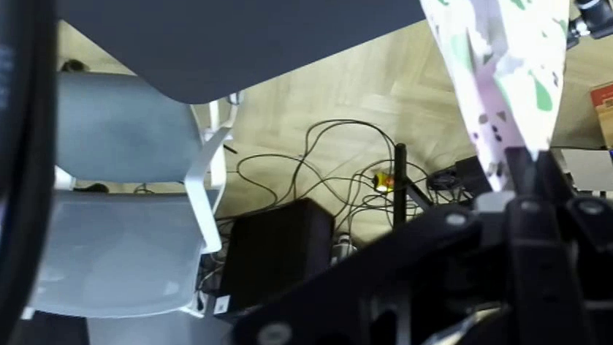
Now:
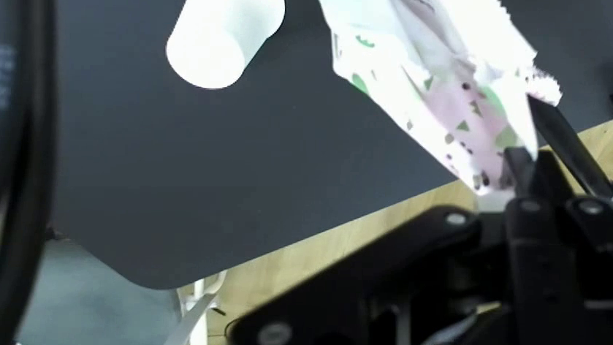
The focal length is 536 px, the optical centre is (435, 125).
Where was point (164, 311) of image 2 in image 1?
[186, 140]
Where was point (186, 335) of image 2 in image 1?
[207, 163]
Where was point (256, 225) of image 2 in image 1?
[277, 44]
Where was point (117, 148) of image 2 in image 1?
out of view
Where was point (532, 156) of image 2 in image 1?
on the gripper
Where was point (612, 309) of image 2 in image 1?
on the gripper
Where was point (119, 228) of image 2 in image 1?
[153, 43]
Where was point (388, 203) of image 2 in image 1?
[396, 26]
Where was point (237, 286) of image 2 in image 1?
[246, 127]
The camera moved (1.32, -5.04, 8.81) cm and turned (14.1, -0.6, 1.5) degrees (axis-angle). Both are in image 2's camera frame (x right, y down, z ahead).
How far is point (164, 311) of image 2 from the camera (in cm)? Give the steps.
Match in image 1: (186, 140)
Lens distortion: small
Corrected for the turn = (186, 140) rotated by (-14.1, 0.6, -1.5) degrees = (185, 282)
Parallax in y = 282 - 311 = -29 px
Pixels from centre = 282 - 125 = 157 px
Depth = (focal length · move down - pixels from centre · move ahead) / parallax = (536 · (-5.04) - 157 · 8.81) / (-29) = (-2701.44 - 1383.17) / (-29) = -4084.61 / (-29) = 140.8 cm
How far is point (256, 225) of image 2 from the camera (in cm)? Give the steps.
Match in image 1: (277, 44)
Lens distortion: small
Corrected for the turn = (277, 44) rotated by (-14.1, 0.6, -1.5) degrees = (284, 181)
Parallax in y = 181 - 225 = -44 px
Pixels from centre = 181 - 125 = 56 px
Depth = (focal length · move down - pixels from centre · move ahead) / parallax = (536 · (-5.04) - 56 · 8.81) / (-44) = (-2701.44 - 493.36) / (-44) = -3194.8 / (-44) = 72.6 cm
